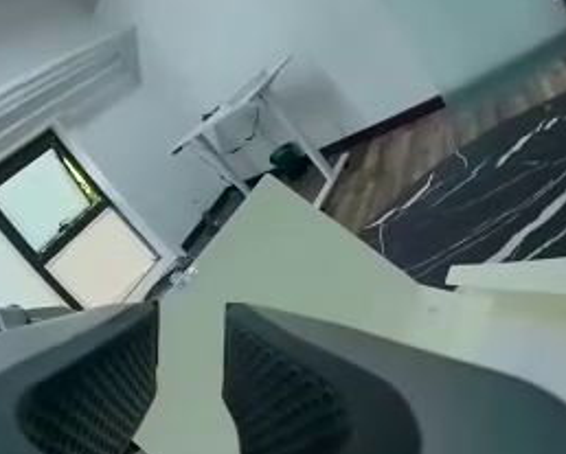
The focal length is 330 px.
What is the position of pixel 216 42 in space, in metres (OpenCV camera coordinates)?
(-0.479, -1.437, 2.300)

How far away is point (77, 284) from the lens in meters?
2.607

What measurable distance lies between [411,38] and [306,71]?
77.5 cm

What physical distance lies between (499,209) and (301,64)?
6.821 feet

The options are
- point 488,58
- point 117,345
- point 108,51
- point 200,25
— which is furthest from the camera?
point 108,51

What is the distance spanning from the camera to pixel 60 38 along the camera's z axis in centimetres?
224.8

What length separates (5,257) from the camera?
217.5cm

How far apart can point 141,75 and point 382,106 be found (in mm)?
2290

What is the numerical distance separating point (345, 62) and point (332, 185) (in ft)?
2.713

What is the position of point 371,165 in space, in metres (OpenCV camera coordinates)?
(0.595, -0.387, 2.223)

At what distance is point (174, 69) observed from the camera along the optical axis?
2.644m

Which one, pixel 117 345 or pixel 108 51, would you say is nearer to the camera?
pixel 117 345

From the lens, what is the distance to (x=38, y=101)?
2.174 m

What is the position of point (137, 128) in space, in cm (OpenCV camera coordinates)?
(-138.9, -92.4, 287.6)

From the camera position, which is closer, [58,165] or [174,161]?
[58,165]

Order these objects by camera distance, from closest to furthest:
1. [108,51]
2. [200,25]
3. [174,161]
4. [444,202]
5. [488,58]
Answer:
[444,202] → [488,58] → [200,25] → [108,51] → [174,161]

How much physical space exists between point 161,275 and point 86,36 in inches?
98.07

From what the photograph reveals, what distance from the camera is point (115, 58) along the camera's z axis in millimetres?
2741

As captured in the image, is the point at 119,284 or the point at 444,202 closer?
the point at 444,202

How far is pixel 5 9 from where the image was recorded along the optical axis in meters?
1.833

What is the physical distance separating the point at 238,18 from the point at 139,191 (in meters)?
1.776

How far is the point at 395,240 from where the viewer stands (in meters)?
0.556

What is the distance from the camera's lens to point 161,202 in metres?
3.018
